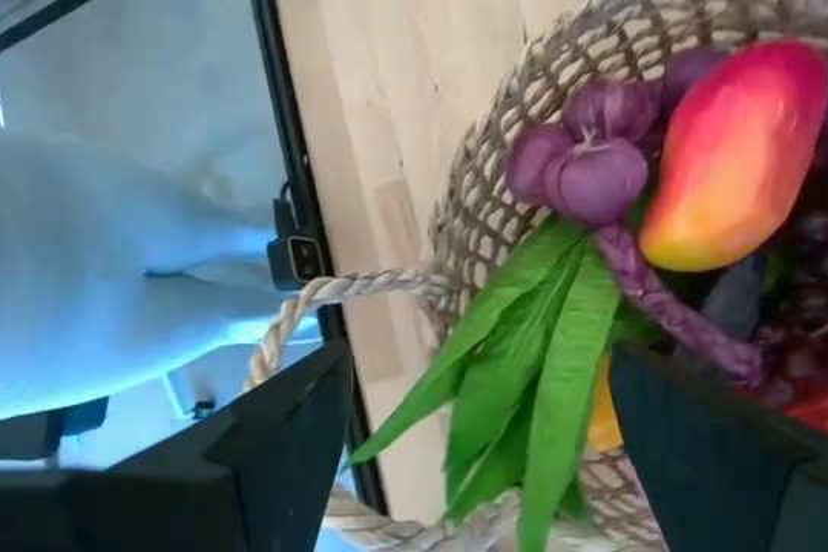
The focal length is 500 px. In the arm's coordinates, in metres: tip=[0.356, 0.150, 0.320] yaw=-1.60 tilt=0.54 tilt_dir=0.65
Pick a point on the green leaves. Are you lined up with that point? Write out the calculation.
Green leaves: pixel (546, 353)
Spot straight below the gripper: (562, 323)
Error right in the picture ≈ -0.008 m
Error up in the picture ≈ -0.015 m
Picture right, in the arm's axes = (cos(yaw), sin(yaw)) = (cos(-1.60), sin(-1.60)) = (-0.029, -1.000)
Picture up, in the arm's axes = (-sin(yaw), cos(yaw)) = (1.000, -0.029)
Move = error right × picture right + error up × picture up = -0.008 × (-0.029, -1.000) + (-0.015) × (1.000, -0.029) = (-0.015, 0.008) m
New position = tip + move = (0.356, 0.150) + (-0.015, 0.008) = (0.341, 0.158) m
Length of the move = √((-0.015)² + 0.008²) = 0.017 m
Lined up (within 0.02 m)? 0.017 < 0.02, so yes
